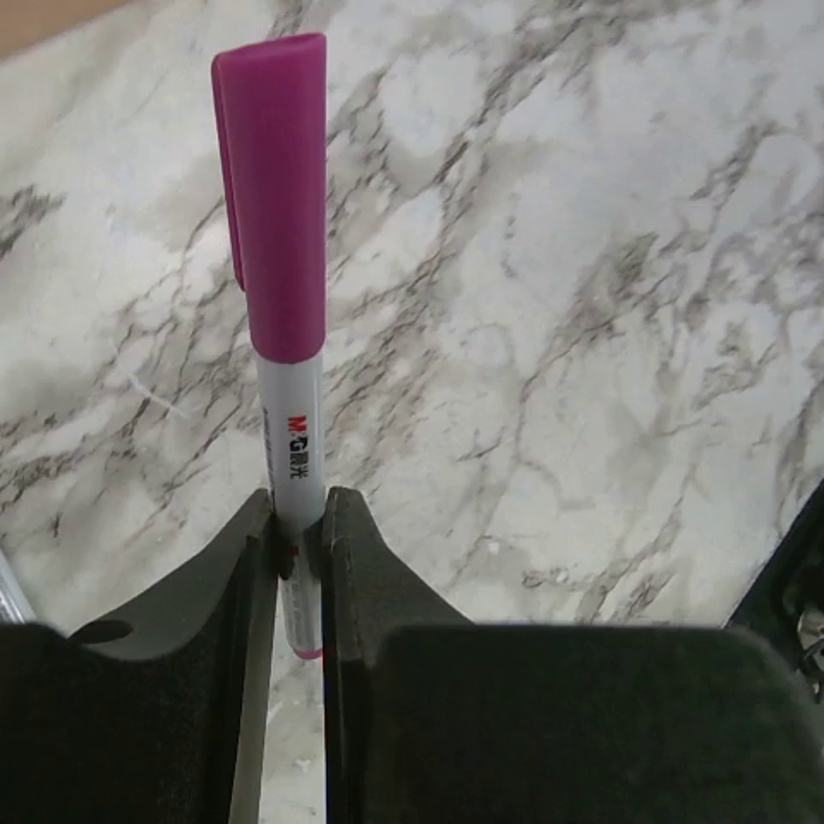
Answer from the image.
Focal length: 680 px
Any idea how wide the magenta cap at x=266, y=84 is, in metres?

0.012

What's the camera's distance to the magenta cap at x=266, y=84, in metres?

0.070

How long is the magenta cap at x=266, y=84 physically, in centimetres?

4.1

